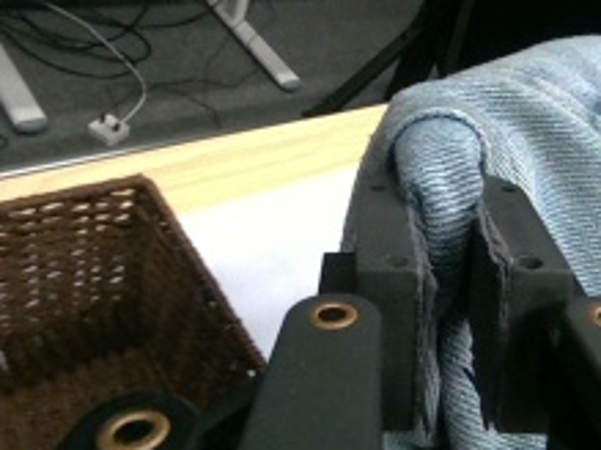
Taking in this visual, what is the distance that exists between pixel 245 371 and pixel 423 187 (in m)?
0.217

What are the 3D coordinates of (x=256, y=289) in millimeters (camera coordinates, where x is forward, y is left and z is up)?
(464, 31, -48)

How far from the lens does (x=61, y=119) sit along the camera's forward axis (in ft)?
4.969

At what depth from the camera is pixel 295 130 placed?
64.3 cm

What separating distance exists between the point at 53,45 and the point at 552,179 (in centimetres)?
180.2

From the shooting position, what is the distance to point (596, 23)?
1.399 m

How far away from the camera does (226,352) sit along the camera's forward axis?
30.5cm

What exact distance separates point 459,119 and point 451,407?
50 millimetres

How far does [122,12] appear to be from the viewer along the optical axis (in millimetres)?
1887

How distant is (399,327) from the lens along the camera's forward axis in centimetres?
7.9

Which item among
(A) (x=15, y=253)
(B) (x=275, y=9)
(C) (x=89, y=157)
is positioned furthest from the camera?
(B) (x=275, y=9)

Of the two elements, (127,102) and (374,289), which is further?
(127,102)

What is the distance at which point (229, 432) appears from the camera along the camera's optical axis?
2.63 inches

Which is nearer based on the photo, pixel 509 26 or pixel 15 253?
pixel 15 253

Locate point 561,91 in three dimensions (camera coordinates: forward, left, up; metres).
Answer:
(0.123, -0.057, 0.029)

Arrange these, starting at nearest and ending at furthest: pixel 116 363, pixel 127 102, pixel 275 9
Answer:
pixel 116 363
pixel 127 102
pixel 275 9

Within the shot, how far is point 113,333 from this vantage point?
40.5 cm

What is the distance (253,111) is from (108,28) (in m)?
0.504

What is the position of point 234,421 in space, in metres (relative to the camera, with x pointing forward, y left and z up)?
(0.067, 0.007, -0.021)

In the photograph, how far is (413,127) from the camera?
0.107 metres

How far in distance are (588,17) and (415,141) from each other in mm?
1584

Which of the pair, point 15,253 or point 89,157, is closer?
point 15,253

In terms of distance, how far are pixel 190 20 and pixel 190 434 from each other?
2052 millimetres
